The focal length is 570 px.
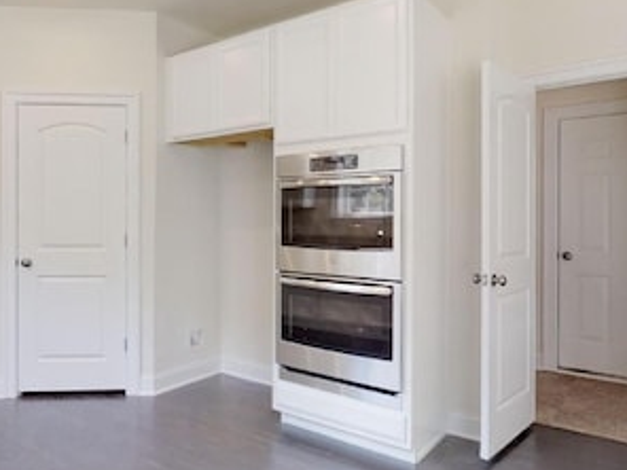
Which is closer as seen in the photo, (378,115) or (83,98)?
(378,115)

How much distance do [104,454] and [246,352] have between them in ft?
5.19

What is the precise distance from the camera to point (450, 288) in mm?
3384

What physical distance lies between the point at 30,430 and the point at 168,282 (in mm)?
1295

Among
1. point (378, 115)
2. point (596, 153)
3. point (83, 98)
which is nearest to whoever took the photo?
point (378, 115)

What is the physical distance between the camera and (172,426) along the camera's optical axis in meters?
3.27

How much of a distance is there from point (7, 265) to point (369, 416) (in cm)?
245

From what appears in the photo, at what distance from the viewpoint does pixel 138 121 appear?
376 centimetres

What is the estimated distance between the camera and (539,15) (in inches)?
138

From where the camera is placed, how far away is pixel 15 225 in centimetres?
355

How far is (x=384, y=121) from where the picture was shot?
2940 mm

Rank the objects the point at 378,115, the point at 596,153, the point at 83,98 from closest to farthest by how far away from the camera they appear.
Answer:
the point at 378,115 < the point at 83,98 < the point at 596,153

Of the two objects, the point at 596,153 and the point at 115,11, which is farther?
the point at 596,153

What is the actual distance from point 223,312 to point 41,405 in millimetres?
1475

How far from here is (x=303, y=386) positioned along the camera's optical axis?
326cm

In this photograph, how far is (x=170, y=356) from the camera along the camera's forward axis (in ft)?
13.0

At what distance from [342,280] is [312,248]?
9.6 inches

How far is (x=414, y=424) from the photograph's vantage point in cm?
295

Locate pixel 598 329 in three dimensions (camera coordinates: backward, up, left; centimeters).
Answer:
(-481, -71, -211)

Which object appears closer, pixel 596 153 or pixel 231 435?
pixel 231 435

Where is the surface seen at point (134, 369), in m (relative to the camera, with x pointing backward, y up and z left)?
(-3.78, -0.91, 1.23)

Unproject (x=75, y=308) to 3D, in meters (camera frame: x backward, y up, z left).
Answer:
(-3.68, -0.49, 1.62)

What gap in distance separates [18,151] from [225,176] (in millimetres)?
1515
